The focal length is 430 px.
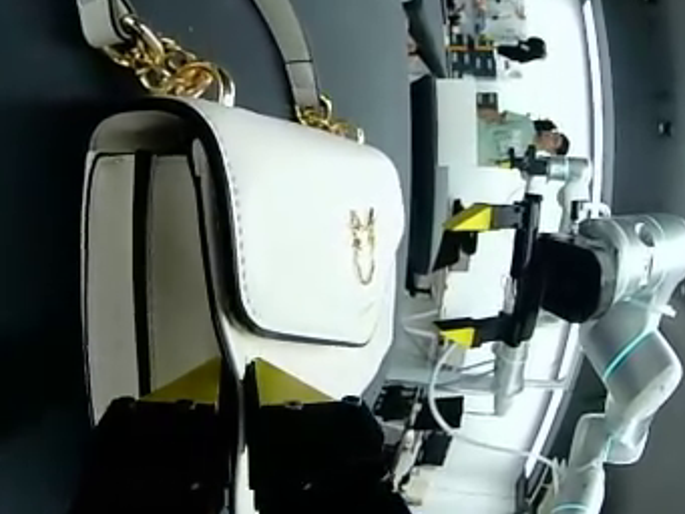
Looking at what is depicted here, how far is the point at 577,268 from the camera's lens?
1.134ft

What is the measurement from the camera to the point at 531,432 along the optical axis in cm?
481.2

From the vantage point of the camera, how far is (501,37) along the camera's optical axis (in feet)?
15.720

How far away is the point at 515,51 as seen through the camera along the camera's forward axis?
4595mm

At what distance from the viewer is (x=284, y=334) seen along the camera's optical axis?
0.119 m

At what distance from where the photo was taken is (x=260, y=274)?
0.105 meters

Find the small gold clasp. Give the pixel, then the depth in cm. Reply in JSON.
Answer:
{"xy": [362, 235], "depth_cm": 16.8}

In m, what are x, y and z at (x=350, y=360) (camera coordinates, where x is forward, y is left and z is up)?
(0.172, -0.004, -0.042)

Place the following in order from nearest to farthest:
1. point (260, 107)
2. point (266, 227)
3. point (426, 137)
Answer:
1. point (266, 227)
2. point (260, 107)
3. point (426, 137)

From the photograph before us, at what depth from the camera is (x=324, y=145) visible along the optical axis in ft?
0.480

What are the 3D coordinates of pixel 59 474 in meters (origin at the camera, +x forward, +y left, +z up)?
(0.101, 0.084, -0.074)

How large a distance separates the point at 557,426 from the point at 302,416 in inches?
227.24

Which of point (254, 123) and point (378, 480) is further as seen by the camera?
point (254, 123)

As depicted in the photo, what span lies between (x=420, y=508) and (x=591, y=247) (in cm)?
618.9

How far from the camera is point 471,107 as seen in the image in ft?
4.965

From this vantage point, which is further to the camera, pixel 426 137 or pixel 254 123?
pixel 426 137

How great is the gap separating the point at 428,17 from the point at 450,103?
0.329 meters

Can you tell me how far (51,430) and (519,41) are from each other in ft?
19.359
